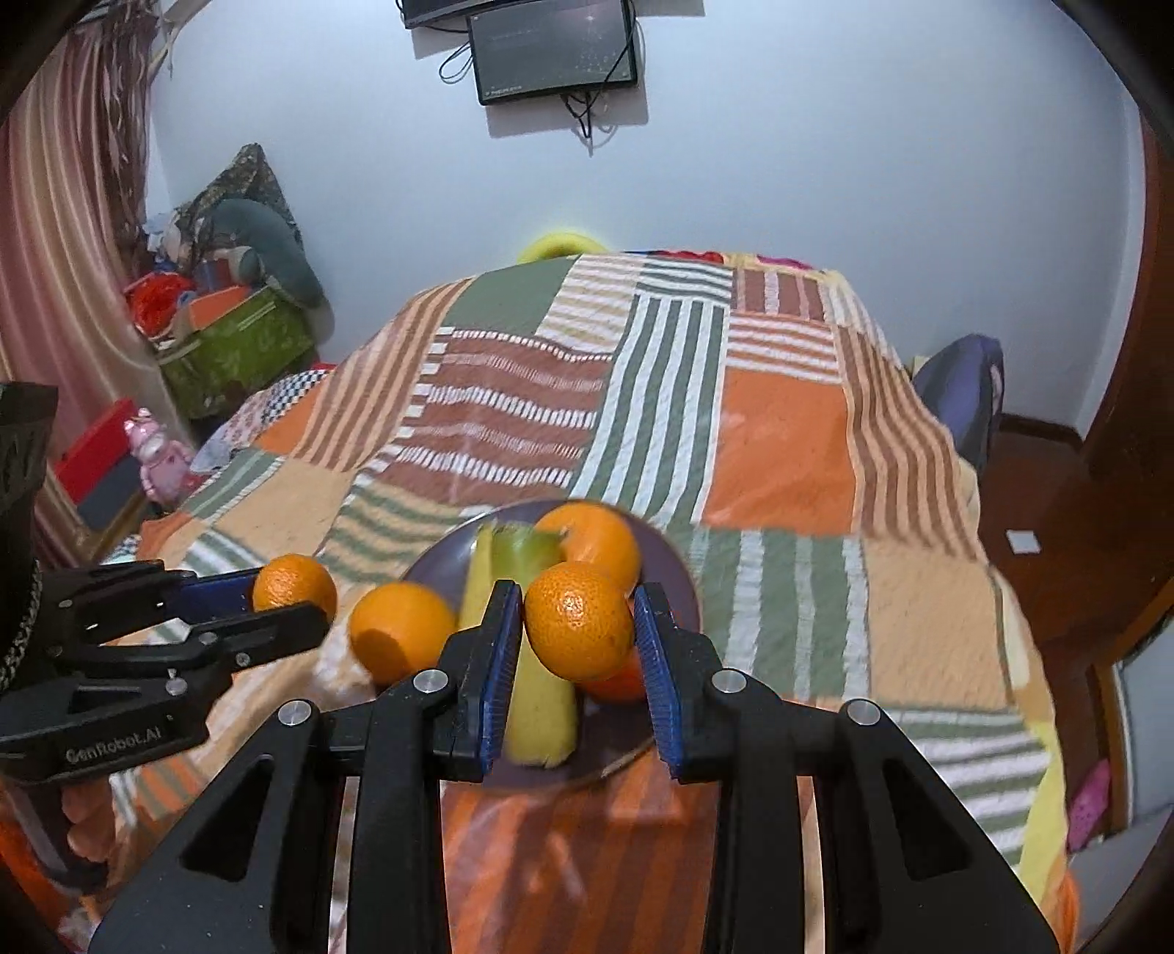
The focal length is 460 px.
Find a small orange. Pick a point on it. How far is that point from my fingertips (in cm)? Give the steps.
Where the fingertips would meet: at (577, 612), depth ≈ 12.9 cm
Small orange: at (580, 630), depth ≈ 11.0 cm
Ahead = object depth − fingertip depth = 11.0 − 12.9 = -1.9 cm
Right of the fingertips ≈ 0.1 cm
Down from the fingertips ≈ -0.1 cm
Straight-line distance = √(ahead² + right² + down²) = √((-1.9)² + 0.1² + (-0.1)²) = 1.9 cm
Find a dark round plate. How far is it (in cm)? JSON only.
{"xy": [613, 733], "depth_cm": 19.1}
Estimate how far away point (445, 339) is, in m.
0.447
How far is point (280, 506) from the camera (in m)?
0.363
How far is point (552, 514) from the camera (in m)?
0.252
